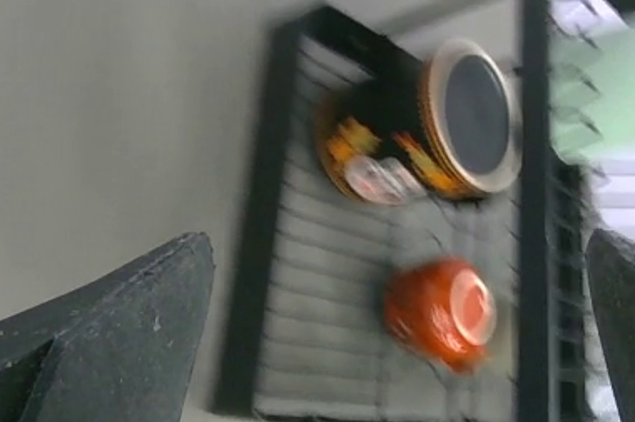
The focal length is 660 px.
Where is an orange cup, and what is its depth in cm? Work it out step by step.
Pixel: (438, 302)
Edge pixels: (391, 282), (491, 332)
Size in the image = sqrt((491 - 391)**2 + (332 - 282)**2) = 112 px
Physical size ~ 8.9 cm
Distance = focal length * physical size / size in the image = 660 * 8.9 / 112 = 52.4 cm
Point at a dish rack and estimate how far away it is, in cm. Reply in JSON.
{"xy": [311, 357], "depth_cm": 47.1}
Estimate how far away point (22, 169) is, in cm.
35.2
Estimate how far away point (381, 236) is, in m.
0.54
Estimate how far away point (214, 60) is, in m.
0.46
